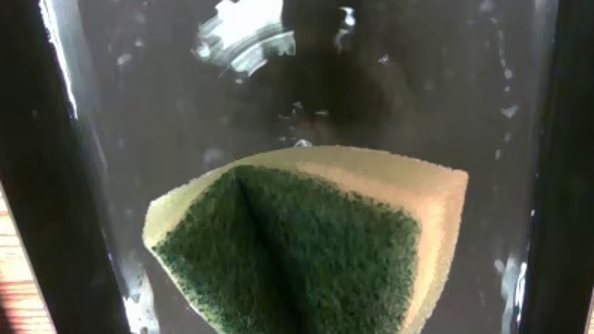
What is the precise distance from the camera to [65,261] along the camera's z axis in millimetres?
184

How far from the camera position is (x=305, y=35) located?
16.9cm

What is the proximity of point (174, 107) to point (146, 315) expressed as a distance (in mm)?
98

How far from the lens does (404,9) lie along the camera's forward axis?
16.4cm

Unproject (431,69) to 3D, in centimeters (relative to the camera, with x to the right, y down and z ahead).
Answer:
(4.7, -3.4, 17.1)

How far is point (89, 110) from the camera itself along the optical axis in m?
0.184

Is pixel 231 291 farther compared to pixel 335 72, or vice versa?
pixel 335 72

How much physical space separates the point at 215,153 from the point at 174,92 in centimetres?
2.7

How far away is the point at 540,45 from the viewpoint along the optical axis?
0.165 metres

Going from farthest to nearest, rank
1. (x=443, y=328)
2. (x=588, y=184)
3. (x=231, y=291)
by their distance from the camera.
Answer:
(x=443, y=328) → (x=588, y=184) → (x=231, y=291)

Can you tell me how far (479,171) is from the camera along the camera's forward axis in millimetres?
183

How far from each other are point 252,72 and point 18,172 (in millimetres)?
85

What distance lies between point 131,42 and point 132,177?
5.2cm

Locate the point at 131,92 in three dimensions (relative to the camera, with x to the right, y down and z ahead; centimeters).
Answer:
(-6.0, -2.7, 18.0)

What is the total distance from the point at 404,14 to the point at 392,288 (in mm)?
117

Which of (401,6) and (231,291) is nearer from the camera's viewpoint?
(231,291)

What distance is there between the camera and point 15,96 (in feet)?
0.528

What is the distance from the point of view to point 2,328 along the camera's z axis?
0.228 m

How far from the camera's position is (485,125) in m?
0.176

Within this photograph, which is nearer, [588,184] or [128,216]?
[588,184]

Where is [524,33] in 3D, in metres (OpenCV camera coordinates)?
(0.077, -0.045, 0.164)

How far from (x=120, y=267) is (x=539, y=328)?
0.178 metres

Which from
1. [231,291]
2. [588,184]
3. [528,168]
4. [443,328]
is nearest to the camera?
[231,291]
